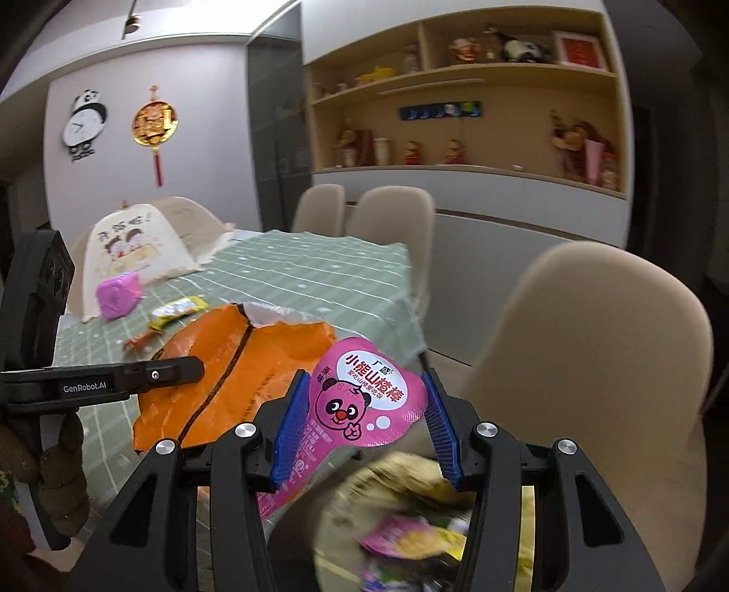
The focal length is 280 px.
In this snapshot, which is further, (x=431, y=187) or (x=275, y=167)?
(x=275, y=167)

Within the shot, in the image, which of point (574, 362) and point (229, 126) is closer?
point (574, 362)

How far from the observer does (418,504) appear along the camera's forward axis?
10.74 inches

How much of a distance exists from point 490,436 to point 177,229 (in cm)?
105.8

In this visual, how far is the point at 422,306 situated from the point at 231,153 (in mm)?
2053

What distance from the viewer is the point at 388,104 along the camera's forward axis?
4.401 ft

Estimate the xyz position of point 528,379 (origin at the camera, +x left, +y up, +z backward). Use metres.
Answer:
(-0.266, -0.118, -0.393)

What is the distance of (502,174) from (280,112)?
1595 mm

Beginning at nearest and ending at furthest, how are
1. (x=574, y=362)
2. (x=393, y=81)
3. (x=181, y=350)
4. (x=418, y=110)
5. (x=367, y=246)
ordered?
(x=181, y=350) → (x=574, y=362) → (x=367, y=246) → (x=393, y=81) → (x=418, y=110)

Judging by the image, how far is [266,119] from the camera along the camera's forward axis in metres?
1.73

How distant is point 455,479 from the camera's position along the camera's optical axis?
0.06 m

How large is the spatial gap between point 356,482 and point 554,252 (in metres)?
0.43

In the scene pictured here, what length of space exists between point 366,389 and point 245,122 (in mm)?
2571

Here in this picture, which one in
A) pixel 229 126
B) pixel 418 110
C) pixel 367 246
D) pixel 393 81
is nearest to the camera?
pixel 367 246

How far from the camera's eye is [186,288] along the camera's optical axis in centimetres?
54.0

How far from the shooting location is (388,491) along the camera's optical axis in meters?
0.24

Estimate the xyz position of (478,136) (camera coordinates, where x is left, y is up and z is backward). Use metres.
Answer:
(-0.554, 0.828, -1.113)

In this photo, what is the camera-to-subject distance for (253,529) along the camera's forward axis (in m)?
0.04

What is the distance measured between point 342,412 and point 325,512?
0.17m

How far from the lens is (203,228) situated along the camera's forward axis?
2.855ft

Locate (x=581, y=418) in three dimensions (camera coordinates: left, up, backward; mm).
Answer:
(-328, -170, -308)

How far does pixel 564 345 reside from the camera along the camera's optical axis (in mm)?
344

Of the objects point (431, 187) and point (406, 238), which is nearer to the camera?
point (406, 238)
